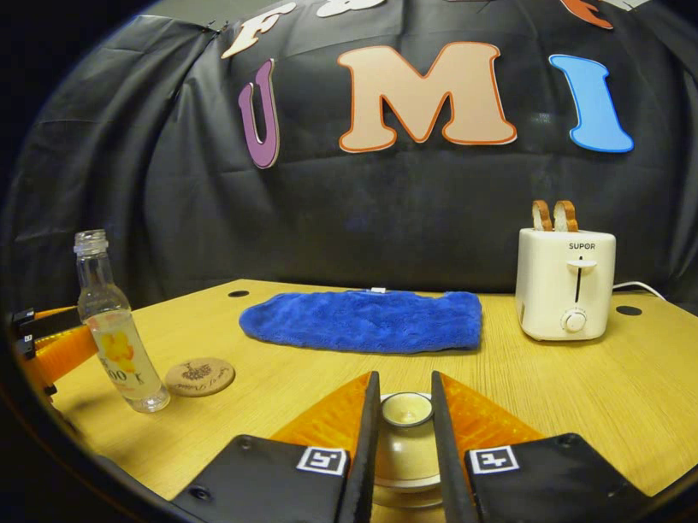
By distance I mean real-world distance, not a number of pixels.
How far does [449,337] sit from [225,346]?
33.5 cm

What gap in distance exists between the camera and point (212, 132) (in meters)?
0.79

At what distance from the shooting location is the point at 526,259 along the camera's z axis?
36.8cm

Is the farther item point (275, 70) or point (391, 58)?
point (275, 70)

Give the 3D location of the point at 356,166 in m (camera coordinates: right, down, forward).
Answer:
(0.009, -0.258, 0.623)

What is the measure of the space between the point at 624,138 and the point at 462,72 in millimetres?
429

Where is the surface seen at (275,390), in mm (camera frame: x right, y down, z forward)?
(-89, 158, 265)

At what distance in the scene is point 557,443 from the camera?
0.05m

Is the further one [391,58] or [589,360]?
[391,58]

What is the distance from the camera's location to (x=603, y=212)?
394 mm

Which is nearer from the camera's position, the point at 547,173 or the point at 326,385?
the point at 326,385

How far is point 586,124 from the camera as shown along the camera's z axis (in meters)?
0.36

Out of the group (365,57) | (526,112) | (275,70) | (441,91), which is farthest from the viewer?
(275,70)

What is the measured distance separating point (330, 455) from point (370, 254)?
2.009 feet

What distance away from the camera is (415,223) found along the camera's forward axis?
60.3cm

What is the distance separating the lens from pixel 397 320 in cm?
41.2

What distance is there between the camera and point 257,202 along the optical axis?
0.76 m

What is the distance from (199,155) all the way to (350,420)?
3.466ft

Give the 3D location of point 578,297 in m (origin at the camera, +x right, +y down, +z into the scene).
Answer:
(0.302, 0.058, 0.269)

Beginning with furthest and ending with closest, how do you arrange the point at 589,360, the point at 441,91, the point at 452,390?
the point at 441,91 > the point at 589,360 > the point at 452,390

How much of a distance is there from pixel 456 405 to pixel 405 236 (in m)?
0.54

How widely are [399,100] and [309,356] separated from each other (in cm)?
62.6

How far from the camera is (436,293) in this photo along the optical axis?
0.63 meters
